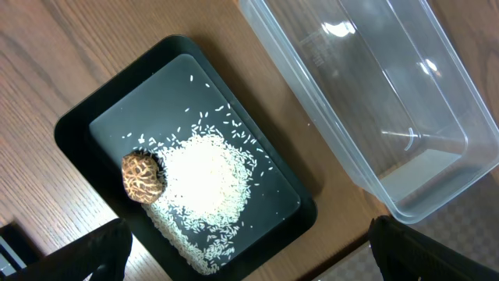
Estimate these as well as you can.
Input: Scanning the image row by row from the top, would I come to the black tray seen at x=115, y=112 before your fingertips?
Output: yes
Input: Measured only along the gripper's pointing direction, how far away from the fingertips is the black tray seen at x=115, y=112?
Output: 22.4 cm
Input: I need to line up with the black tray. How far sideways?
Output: left 16.9 cm
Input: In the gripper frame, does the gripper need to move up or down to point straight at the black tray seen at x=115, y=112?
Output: down
